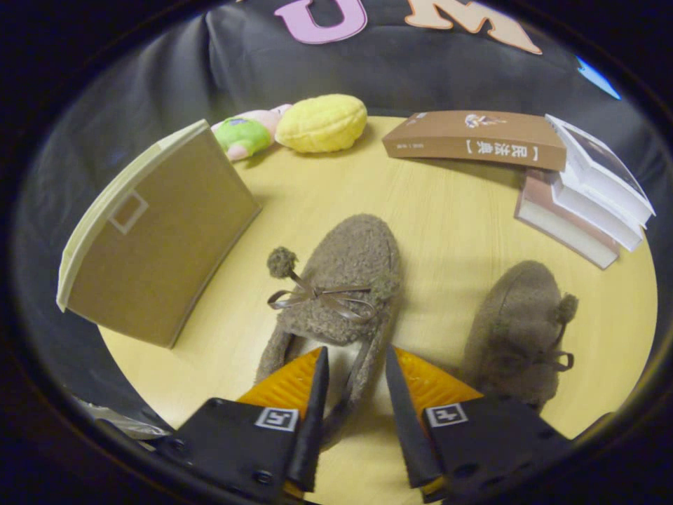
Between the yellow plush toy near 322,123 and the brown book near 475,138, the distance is 22.5 cm.
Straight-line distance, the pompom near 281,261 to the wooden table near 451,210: 21.4 cm.
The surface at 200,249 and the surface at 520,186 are 44.1 cm apart.
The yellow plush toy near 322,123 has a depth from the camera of 30.7 cm.
